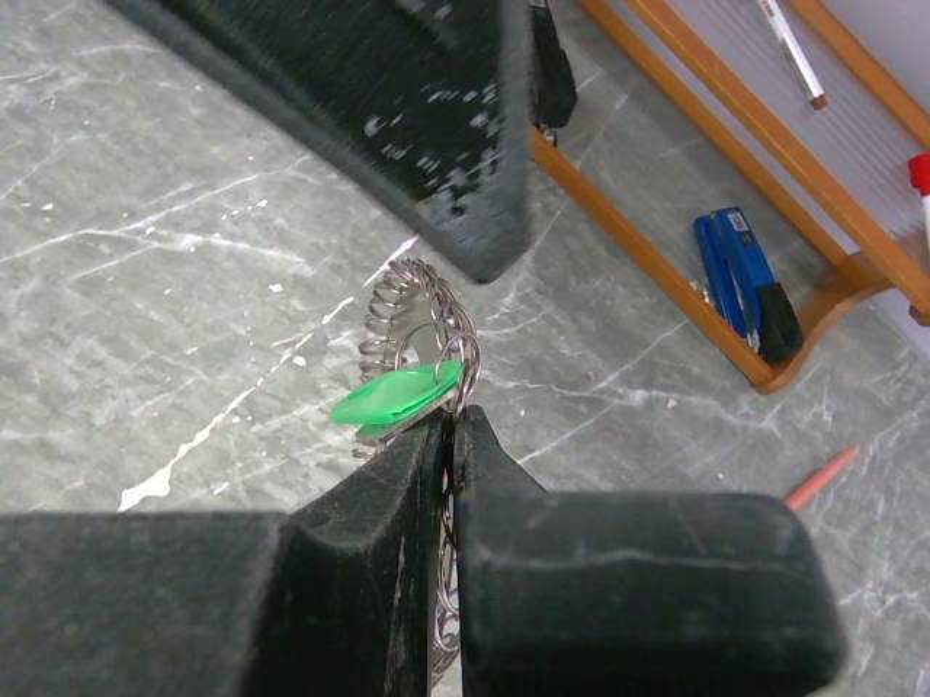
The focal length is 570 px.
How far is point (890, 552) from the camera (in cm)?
53.4
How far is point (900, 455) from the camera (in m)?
0.564
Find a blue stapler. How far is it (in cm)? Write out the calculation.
Position in the image: (747, 296)
Edge pixels: (706, 215), (780, 358)
Apparent size = sqrt((780 - 706)^2 + (358 - 215)^2) = 161 px
True size ≈ 14.9 cm
Depth = focal length * true size / apparent size = 570 * 14.9 / 161 = 52.8 cm
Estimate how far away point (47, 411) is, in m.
0.373
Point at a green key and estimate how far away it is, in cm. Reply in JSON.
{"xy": [401, 392], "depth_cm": 14.2}
